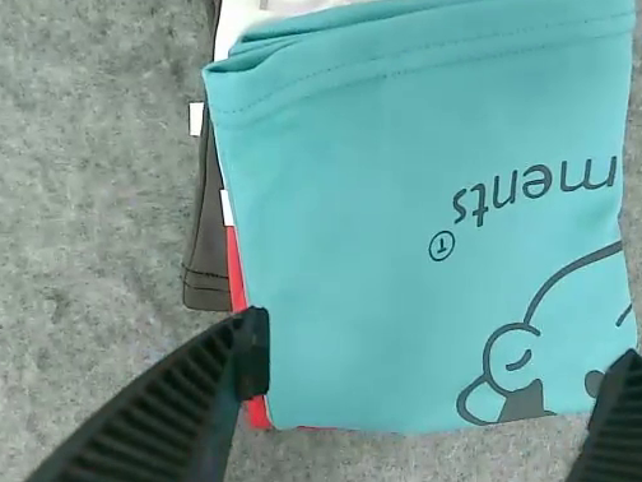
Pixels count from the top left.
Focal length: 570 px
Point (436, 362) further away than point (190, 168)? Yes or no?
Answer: No
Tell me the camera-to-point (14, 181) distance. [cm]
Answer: About 24.9 centimetres
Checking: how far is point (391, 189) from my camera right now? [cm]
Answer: About 19.7 centimetres
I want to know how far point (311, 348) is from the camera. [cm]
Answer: About 20.7 centimetres
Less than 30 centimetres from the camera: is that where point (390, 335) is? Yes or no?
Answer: Yes
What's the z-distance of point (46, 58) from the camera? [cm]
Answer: About 24.2 centimetres
